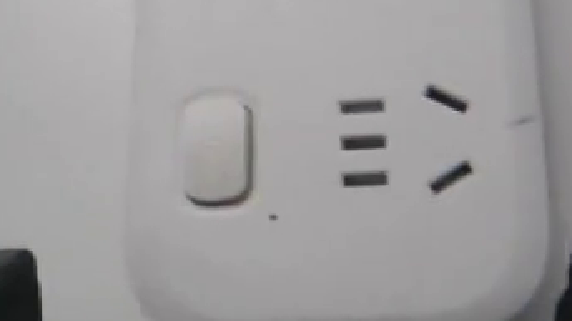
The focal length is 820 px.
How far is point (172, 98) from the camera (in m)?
0.142
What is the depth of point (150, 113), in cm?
14.2
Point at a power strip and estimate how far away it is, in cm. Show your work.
Pixel: (338, 177)
Edge pixels: (135, 52), (532, 52)
Size in pixels = 532 - 135 = 397 px
Physical size ~ 7.0 cm
Distance from the camera = focal length * physical size / size in pixels = 820 * 7.0 / 397 = 14.5 cm
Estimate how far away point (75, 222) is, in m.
0.167
